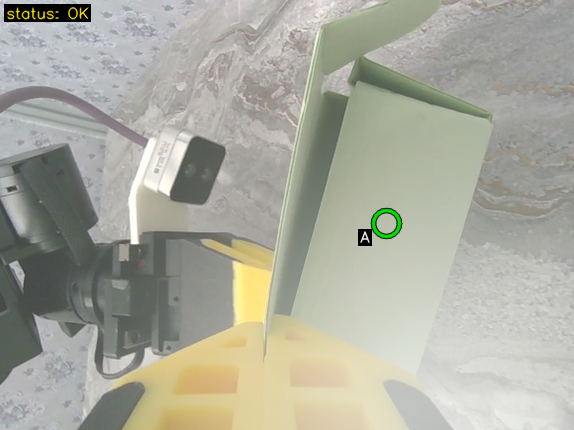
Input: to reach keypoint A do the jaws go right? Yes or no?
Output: Yes.
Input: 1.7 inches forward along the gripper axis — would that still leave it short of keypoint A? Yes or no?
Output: No.
